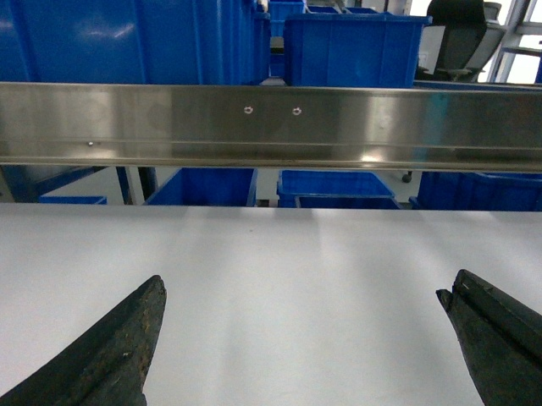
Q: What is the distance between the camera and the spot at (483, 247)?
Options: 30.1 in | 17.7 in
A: 17.7 in
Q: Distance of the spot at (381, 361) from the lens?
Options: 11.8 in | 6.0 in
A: 11.8 in
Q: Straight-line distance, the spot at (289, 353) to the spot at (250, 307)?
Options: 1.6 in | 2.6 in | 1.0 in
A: 2.6 in
